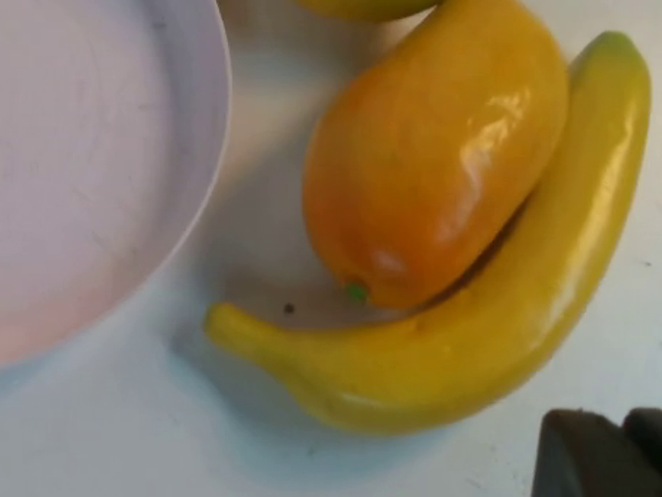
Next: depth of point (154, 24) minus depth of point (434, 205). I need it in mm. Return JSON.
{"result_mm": 59}
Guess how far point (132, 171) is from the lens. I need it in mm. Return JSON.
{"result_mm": 295}
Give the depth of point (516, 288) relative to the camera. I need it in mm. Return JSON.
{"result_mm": 263}
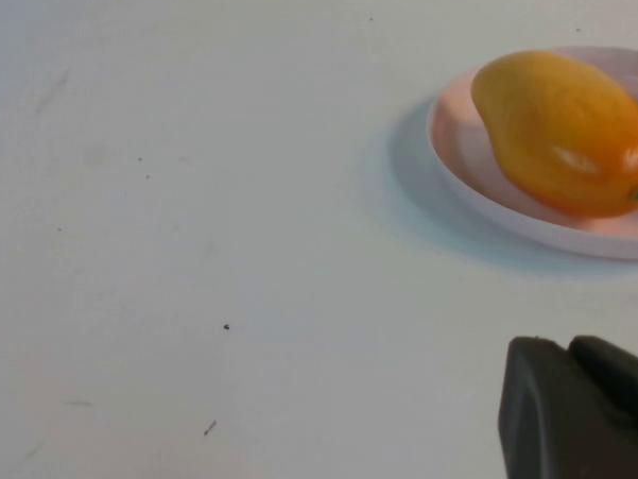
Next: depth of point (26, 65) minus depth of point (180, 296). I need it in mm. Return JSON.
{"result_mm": 230}
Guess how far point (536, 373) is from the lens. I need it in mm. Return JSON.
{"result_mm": 95}
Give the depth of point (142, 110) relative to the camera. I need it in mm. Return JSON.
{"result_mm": 467}
